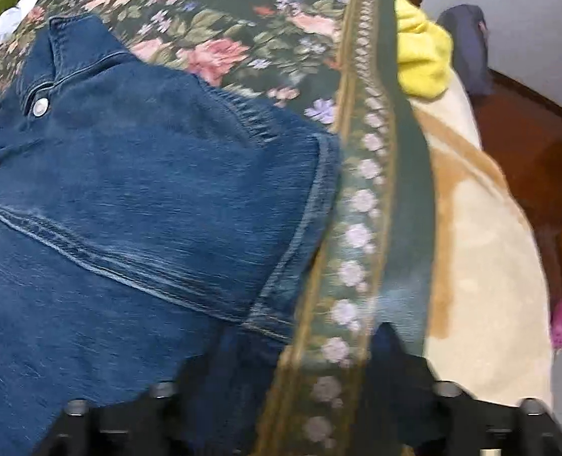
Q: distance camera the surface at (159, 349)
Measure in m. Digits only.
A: 0.110
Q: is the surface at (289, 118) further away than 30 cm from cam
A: Nope
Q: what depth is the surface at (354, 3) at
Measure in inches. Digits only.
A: 12.1
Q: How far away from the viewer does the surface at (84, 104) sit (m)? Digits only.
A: 0.178
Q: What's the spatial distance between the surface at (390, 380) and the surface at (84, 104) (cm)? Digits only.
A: 24.4
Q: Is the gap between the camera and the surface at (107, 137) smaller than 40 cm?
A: Yep
